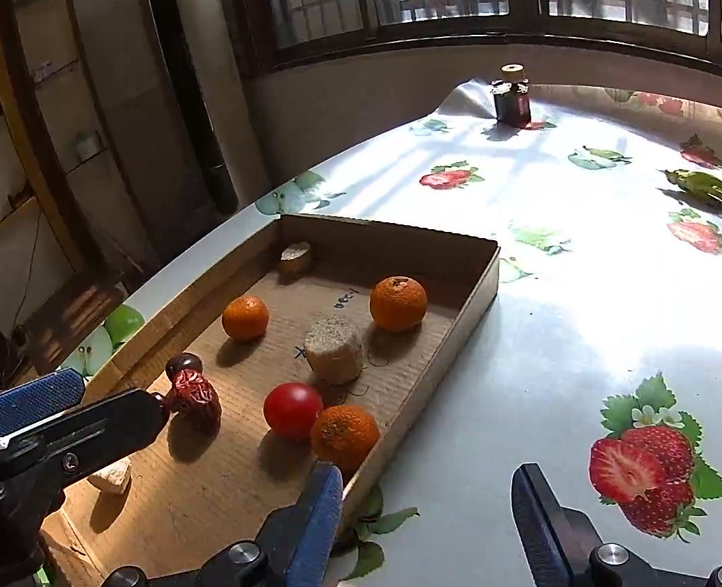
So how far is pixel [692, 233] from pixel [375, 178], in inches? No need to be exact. 14 in.
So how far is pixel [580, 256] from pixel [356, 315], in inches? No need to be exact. 7 in.
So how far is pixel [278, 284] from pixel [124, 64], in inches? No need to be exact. 74 in.
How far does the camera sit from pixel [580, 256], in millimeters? 288 mm.
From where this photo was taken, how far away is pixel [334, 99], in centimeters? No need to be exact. 165 cm.
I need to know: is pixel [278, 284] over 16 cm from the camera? Yep.
